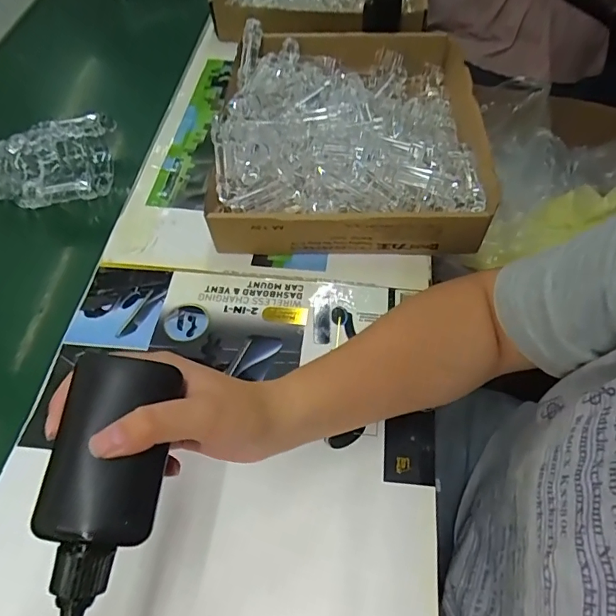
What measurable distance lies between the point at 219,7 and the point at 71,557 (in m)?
0.72

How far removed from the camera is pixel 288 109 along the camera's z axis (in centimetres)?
54.3

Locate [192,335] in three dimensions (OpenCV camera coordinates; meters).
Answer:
(-0.106, 0.024, 0.456)

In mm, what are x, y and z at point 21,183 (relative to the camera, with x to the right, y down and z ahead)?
(-310, -137, 537)

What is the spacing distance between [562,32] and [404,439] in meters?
0.77

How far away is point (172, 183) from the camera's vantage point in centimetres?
57.2

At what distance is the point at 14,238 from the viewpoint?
57.8 cm

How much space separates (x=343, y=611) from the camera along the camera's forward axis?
364mm

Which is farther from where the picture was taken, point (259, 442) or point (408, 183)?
point (408, 183)

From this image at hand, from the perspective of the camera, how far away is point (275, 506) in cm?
39.2

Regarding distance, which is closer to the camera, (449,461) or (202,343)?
(202,343)

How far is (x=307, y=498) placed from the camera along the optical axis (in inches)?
15.48

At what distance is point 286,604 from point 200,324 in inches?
9.44

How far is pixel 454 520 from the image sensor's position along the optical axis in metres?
0.47

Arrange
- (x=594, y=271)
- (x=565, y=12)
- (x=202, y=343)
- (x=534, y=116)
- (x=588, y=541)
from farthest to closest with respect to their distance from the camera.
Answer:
1. (x=565, y=12)
2. (x=534, y=116)
3. (x=202, y=343)
4. (x=594, y=271)
5. (x=588, y=541)

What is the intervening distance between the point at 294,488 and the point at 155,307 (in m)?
0.21

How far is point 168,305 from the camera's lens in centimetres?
47.6

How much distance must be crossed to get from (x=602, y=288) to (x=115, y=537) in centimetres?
30.1

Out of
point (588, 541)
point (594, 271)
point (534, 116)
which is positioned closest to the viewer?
point (588, 541)

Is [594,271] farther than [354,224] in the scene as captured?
No

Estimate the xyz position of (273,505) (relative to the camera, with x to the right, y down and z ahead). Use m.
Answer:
(-0.026, 0.155, 0.392)

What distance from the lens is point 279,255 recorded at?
1.633 ft

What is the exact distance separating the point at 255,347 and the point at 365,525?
0.17 m
